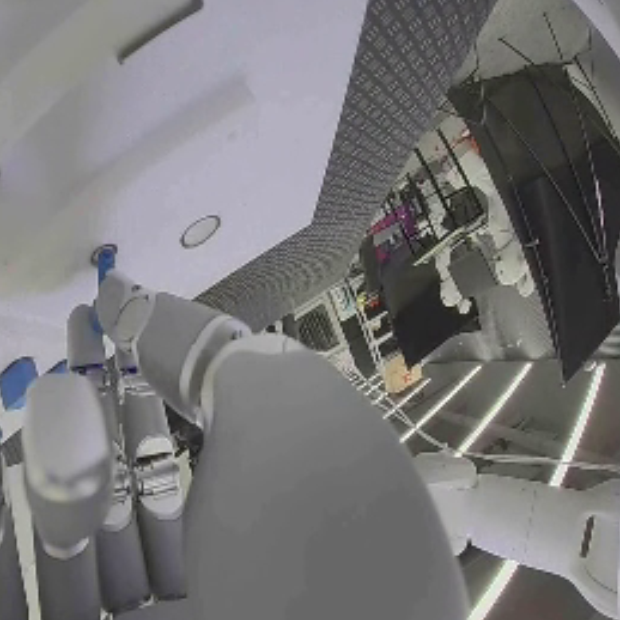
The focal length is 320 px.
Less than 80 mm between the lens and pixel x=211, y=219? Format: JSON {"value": false}
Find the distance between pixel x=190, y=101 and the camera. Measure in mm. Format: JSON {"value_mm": 90}
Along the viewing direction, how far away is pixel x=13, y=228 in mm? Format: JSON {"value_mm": 72}
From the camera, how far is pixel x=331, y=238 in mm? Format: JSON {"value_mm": 351}
